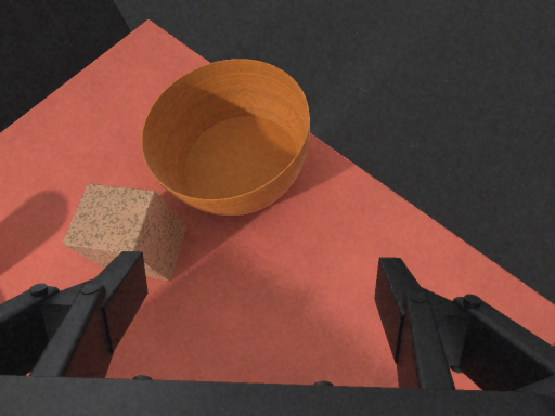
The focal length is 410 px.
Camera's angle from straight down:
27°
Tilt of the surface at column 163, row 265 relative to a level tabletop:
90°
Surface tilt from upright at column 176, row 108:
10°
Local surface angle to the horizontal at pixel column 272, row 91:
76°
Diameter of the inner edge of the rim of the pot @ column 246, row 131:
15 cm
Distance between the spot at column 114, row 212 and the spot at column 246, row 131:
16 cm
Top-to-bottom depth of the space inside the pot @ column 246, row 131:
6 cm
